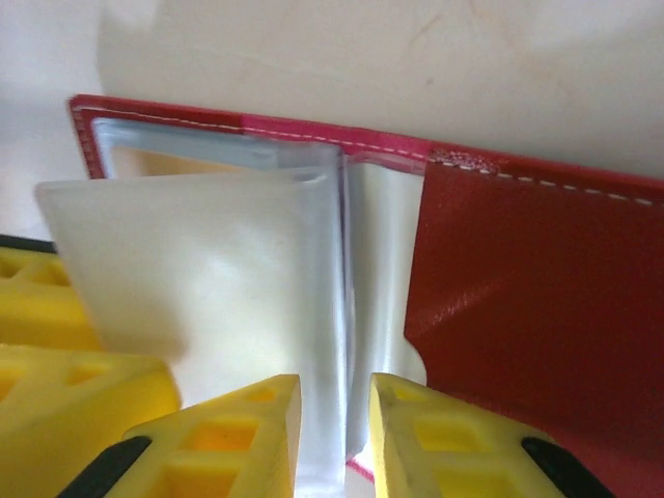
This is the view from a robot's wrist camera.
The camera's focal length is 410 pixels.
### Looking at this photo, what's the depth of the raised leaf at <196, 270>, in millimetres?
It's about 84 millimetres away.

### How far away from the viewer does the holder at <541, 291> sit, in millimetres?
Around 69 millimetres.

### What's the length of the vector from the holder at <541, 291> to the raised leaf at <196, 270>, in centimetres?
It comes to 6.5 centimetres.

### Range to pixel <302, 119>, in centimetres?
It's roughly 8.3 centimetres from the lens.

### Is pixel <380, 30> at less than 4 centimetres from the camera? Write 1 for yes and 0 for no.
0

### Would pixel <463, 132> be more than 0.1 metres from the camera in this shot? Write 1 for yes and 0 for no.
0

